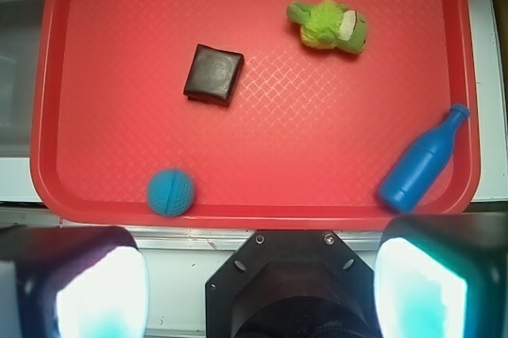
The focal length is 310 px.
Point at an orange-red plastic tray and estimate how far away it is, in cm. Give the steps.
Position in the image: (316, 124)
Endpoints: (39, 68), (473, 72)
Apparent size = √((473 - 39)² + (72 - 68)²) = 434 px
Physical size ≈ 45.6 cm
Distance = focal length × physical size / apparent size = 310 × 45.6 / 434 = 32.6 cm
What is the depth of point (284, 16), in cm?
33.6
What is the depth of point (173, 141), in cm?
32.4
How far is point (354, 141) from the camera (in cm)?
32.2
